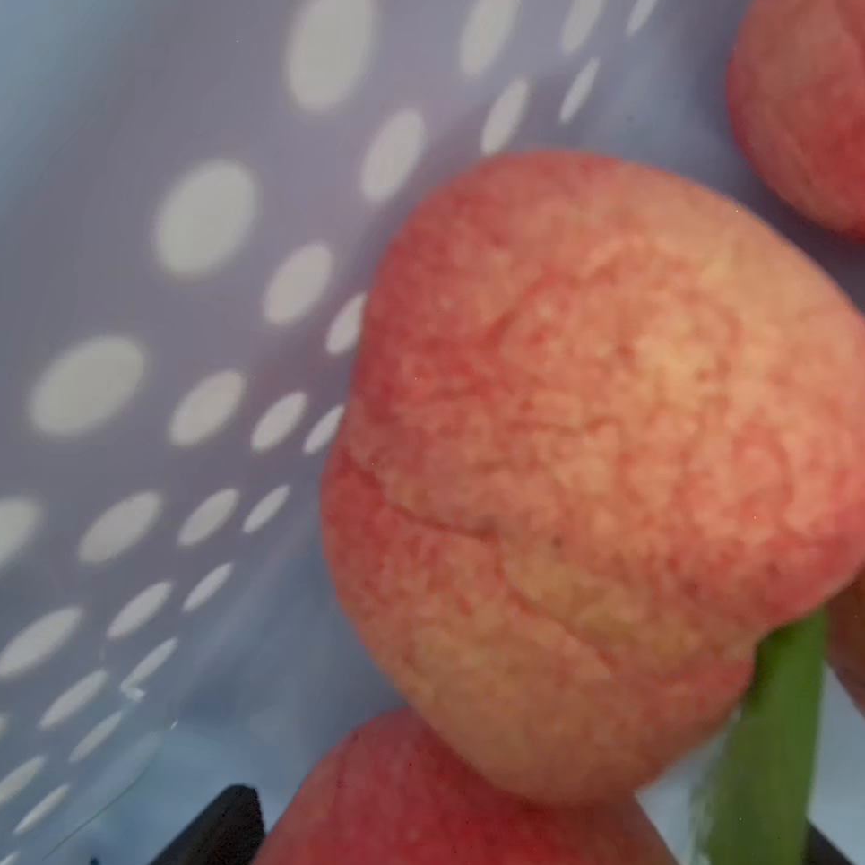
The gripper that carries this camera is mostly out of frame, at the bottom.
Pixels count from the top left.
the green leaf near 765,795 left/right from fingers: 1.1 inches right
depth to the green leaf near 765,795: 2.5 inches
